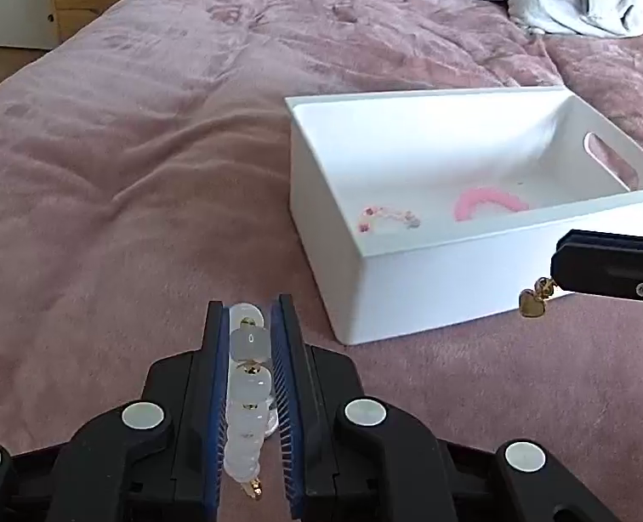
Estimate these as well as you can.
1. Pick the farther one: pixel (640,481) or pixel (630,359).
pixel (630,359)
2. How far does the camera sit from pixel (301,379)? I need it in meters. Digits only.
0.094
3. Please compare pixel (306,436) and pixel (20,63) and say which is nearer to the camera.
pixel (306,436)
4. How far from the camera would you say pixel (518,477) is? I need it in meters. Digits only.
0.071
5. Find the distance between pixel (301,379) and pixel (20,63). I need it in meters. Digits only.
2.166
